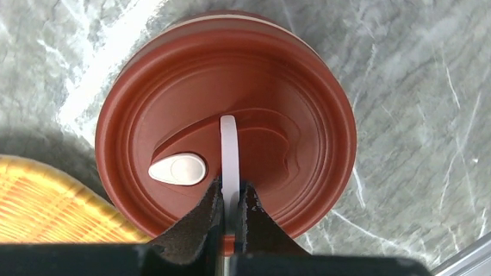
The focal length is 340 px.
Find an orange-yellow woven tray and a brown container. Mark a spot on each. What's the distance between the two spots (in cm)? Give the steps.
Orange-yellow woven tray: at (29, 201), depth ≈ 21.5 cm
Brown container: at (234, 63), depth ≈ 12.8 cm
Gap across the image ≈ 15.1 cm
Depth gap = 21.5 - 12.8 = 8.7 cm
Total distance = sqrt(gap across the image^2 + depth gap^2) = sqrt(15.1^2 + 8.7^2) = 17.4 cm
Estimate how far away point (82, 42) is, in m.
0.18
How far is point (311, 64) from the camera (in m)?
0.13
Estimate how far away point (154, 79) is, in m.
0.13
